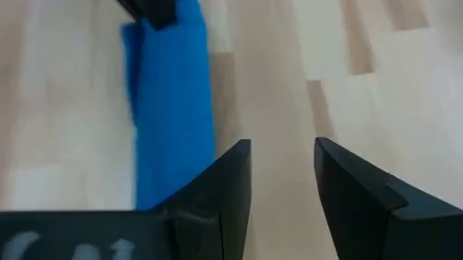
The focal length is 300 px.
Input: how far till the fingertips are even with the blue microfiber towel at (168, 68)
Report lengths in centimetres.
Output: 7.1 centimetres
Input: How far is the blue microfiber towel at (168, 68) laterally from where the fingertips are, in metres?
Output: 0.059 metres left
